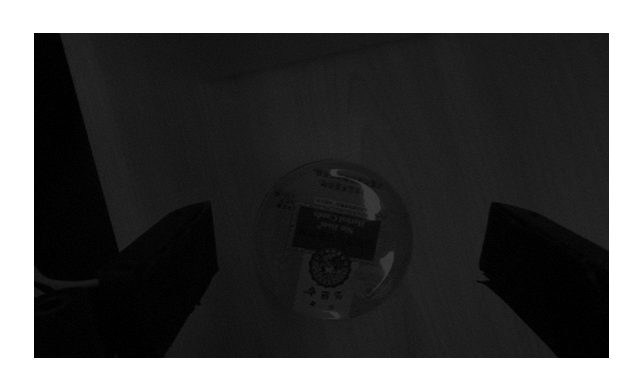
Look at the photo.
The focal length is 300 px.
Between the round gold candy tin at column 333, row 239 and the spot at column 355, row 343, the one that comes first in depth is the round gold candy tin at column 333, row 239.
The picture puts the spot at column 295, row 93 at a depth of 153 millimeters.
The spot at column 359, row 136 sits 155 millimeters from the camera.
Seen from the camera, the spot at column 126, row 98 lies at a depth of 146 millimeters.
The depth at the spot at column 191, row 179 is 148 millimeters.
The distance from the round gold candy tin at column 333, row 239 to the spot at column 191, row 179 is 76 millimeters.
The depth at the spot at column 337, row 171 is 132 millimeters.
